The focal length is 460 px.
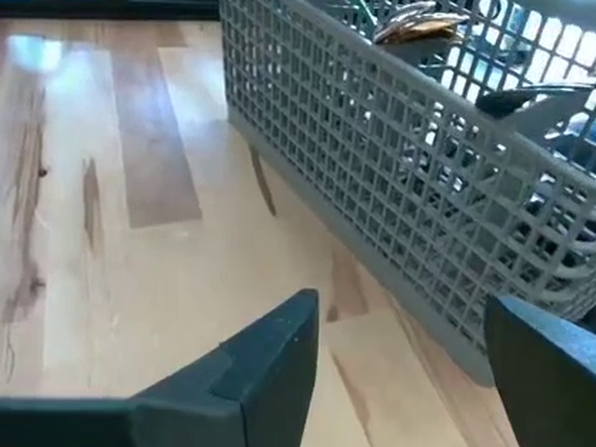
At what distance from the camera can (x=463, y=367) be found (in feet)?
0.775

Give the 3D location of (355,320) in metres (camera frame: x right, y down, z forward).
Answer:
(0.033, 0.055, 0.259)

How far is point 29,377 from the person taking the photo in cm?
22.5

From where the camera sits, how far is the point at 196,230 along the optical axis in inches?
12.08

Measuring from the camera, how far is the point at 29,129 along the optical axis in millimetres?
377

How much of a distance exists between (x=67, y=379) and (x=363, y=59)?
0.678 feet

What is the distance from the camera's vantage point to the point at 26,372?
227 millimetres

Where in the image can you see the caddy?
[470, 190]

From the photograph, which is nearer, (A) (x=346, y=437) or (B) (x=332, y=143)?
(A) (x=346, y=437)

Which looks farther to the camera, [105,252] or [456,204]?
[105,252]

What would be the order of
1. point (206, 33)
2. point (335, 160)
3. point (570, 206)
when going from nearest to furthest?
point (570, 206)
point (335, 160)
point (206, 33)

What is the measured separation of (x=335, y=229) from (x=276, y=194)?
2.19 inches

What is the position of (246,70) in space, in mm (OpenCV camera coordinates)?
(-36, -112, 349)

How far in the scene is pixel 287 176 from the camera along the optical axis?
0.346 m

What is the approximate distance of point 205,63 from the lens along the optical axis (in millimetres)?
491

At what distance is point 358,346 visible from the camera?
0.246 meters

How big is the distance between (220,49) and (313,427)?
429mm

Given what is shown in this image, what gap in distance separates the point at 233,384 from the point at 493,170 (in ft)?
0.530
